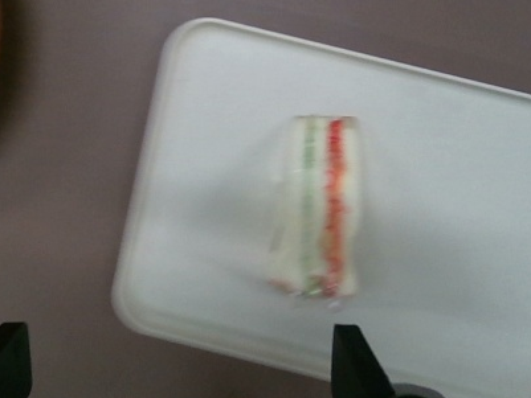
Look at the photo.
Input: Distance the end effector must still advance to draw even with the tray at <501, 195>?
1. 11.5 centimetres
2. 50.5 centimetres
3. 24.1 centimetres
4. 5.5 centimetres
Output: 3. 24.1 centimetres
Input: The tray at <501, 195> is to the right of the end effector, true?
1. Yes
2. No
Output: 1. Yes
